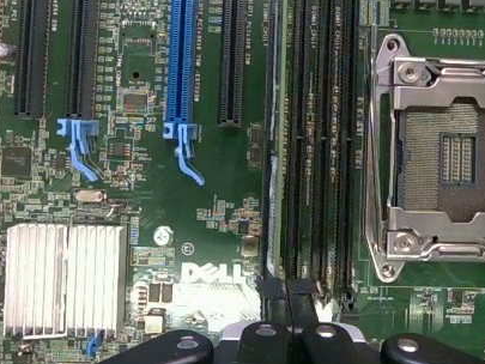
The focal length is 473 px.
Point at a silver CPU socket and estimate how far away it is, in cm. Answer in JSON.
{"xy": [465, 156], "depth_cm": 19.8}
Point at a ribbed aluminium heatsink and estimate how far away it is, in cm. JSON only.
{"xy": [66, 278], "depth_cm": 18.5}
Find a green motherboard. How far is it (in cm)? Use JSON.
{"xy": [145, 186], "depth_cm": 19.6}
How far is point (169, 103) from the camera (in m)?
0.190
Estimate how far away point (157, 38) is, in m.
0.199
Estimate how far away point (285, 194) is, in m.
0.195
